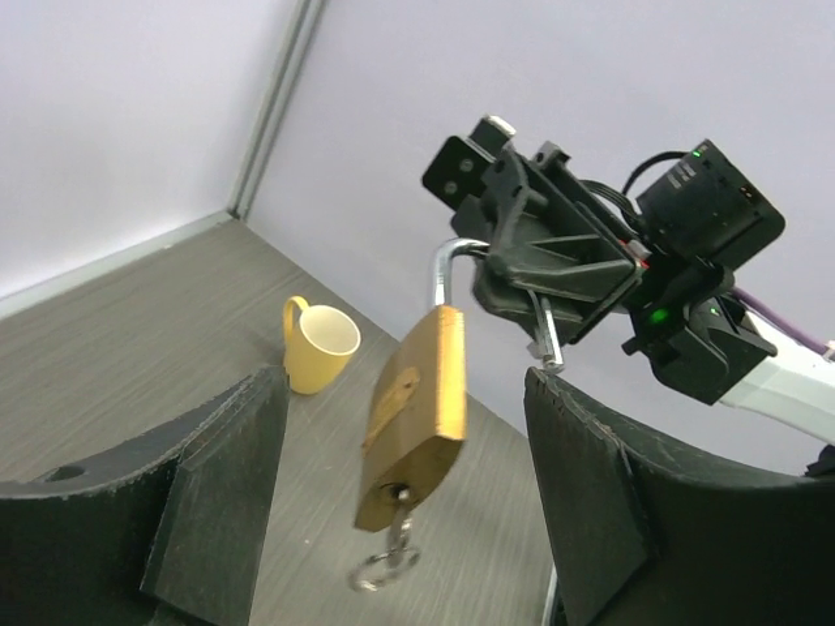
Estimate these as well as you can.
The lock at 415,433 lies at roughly 14.4 cm from the camera.
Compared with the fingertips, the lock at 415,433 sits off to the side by 0.2 cm right.
